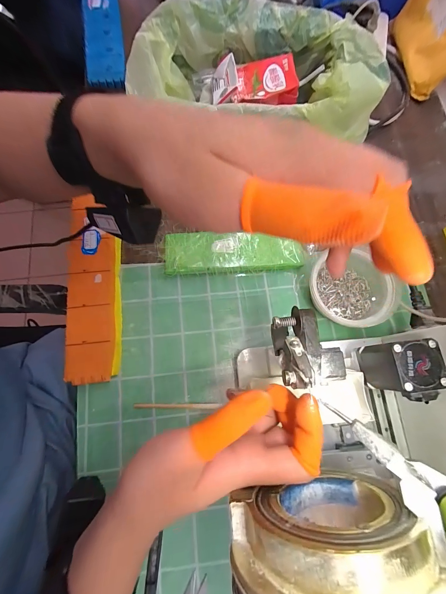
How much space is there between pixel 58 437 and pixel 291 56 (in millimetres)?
562

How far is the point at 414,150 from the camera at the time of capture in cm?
41.9

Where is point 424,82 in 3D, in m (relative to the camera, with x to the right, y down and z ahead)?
(0.314, -0.334, 0.406)

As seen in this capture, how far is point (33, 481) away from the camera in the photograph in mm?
295

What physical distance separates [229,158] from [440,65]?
0.508 metres

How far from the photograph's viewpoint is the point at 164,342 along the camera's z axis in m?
0.326

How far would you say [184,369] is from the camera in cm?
31.6

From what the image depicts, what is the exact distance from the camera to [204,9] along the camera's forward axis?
304 mm

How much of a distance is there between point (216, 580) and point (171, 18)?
0.634m

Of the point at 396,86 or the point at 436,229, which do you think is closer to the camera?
the point at 436,229

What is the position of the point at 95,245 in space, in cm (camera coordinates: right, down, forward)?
(-16.2, -6.5, 33.0)

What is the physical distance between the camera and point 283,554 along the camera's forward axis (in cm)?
12.6

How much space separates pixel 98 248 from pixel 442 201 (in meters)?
0.491

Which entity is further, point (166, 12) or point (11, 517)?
point (166, 12)

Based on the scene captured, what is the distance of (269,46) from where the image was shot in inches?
12.88

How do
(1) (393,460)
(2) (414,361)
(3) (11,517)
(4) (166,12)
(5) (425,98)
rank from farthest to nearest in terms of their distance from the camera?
(5) (425,98) → (4) (166,12) → (3) (11,517) → (2) (414,361) → (1) (393,460)

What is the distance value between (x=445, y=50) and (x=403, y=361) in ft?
1.549

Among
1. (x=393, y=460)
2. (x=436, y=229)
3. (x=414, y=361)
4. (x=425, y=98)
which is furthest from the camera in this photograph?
(x=425, y=98)

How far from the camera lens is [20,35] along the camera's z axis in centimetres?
58.2

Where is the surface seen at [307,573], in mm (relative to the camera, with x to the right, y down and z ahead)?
(38, 124, 117)

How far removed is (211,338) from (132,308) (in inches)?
4.28

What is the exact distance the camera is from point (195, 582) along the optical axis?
0.263 m

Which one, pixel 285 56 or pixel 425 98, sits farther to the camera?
pixel 425 98
